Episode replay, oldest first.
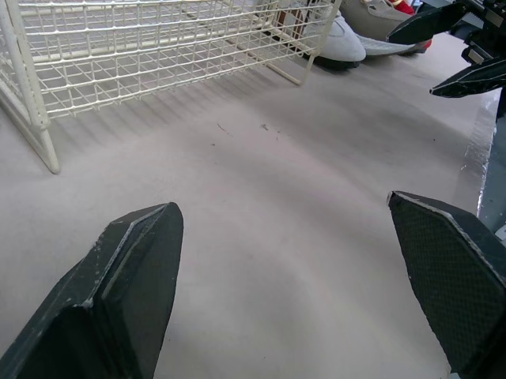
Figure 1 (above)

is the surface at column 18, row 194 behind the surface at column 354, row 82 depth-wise No
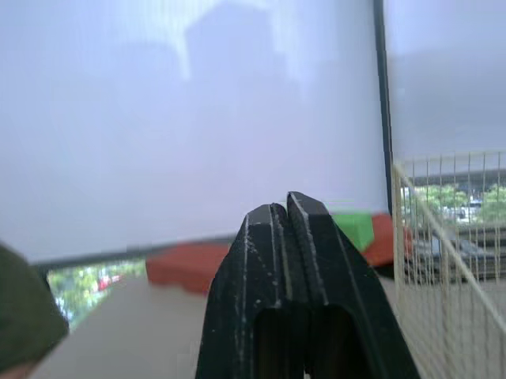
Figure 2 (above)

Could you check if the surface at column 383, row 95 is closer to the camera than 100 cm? Yes
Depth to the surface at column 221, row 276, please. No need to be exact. Roughly 7 cm
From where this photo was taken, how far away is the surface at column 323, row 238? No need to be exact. Roughly 7 cm
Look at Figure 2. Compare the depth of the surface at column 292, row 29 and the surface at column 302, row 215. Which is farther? The surface at column 292, row 29
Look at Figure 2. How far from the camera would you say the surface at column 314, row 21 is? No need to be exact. Roughly 71 cm
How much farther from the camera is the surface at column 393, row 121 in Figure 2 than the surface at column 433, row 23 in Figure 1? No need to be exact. 44 cm
